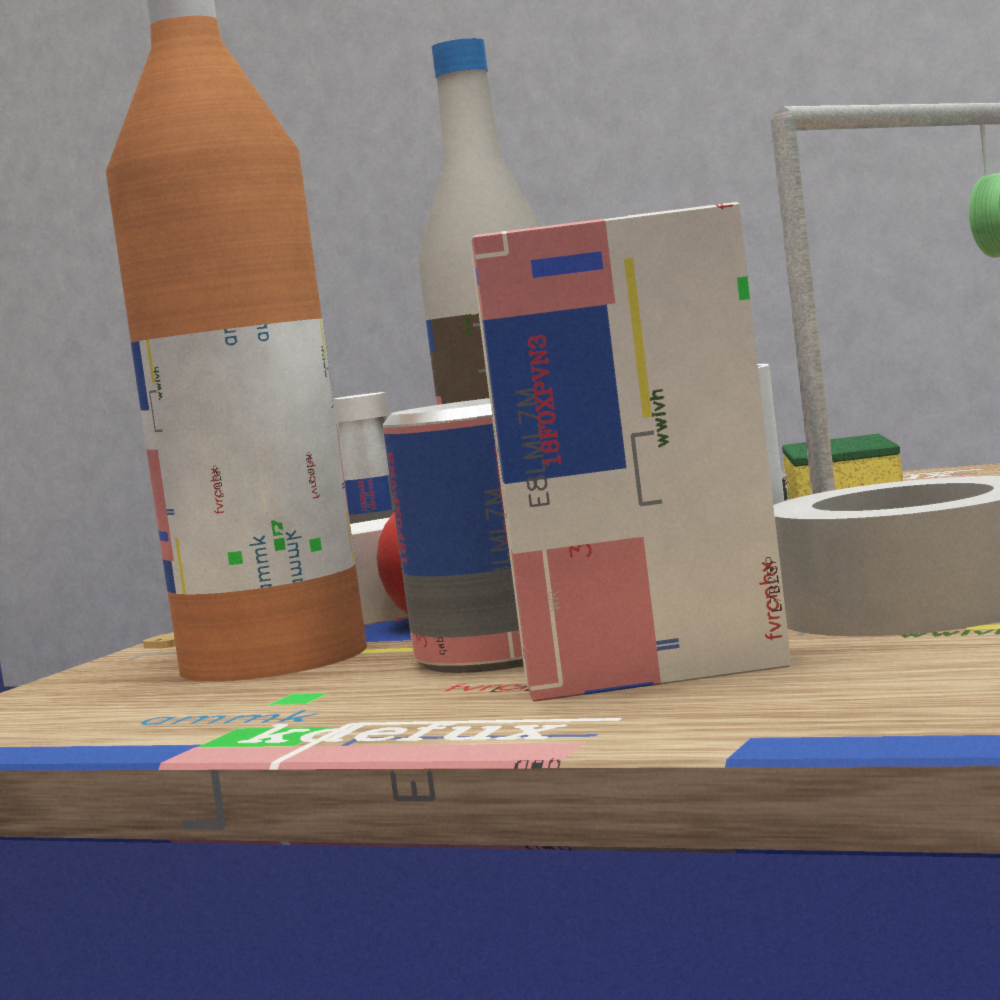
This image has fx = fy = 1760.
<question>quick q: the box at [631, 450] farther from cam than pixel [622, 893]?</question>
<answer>no</answer>
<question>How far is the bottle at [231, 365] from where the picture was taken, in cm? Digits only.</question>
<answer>76.8</answer>
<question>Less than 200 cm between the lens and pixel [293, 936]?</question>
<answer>no</answer>
